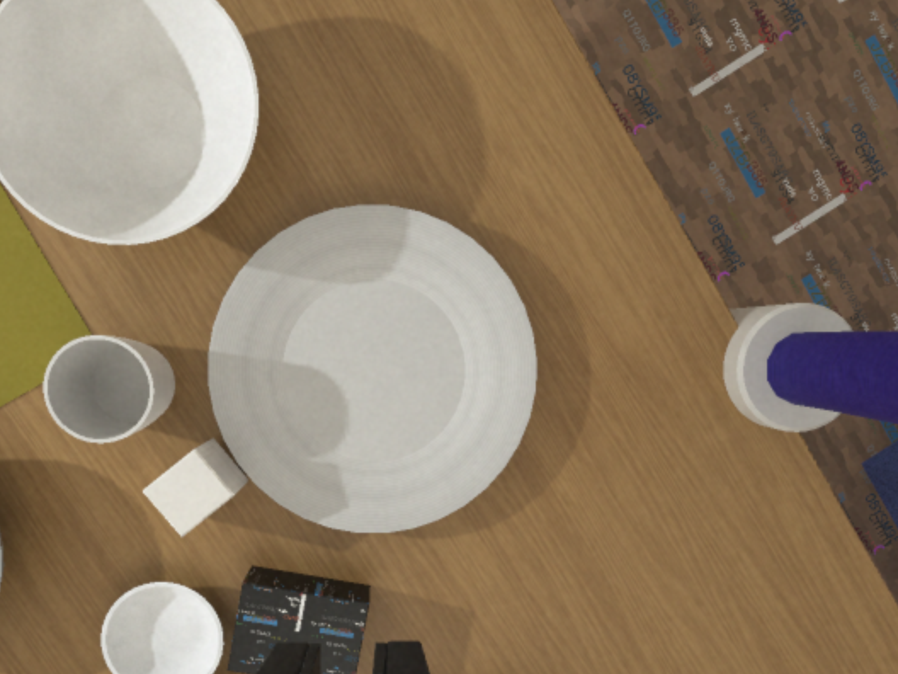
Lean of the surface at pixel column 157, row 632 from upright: 90 deg
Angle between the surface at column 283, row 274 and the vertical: 73 deg
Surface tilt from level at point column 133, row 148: 0 deg
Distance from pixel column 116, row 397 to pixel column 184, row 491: 4 in
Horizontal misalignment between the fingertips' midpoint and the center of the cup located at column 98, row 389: 7 in
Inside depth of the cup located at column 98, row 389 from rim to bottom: 2 in
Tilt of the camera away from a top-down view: 6 deg
